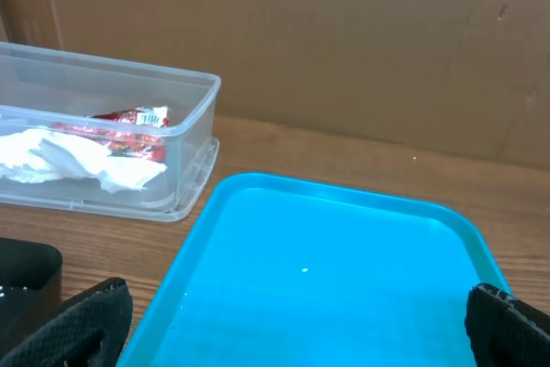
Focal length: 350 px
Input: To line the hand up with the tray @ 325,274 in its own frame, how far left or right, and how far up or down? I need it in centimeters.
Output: 2.2 cm right, then 15.6 cm down
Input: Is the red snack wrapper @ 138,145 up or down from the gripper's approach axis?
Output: Down
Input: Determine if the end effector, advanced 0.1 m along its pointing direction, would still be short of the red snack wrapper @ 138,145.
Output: Yep
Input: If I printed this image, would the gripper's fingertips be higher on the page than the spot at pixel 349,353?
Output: Yep
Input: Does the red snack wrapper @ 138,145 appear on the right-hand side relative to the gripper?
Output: Nope
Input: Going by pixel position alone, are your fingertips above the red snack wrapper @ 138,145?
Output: Nope
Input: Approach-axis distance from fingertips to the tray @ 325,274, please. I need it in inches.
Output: 7.1 in
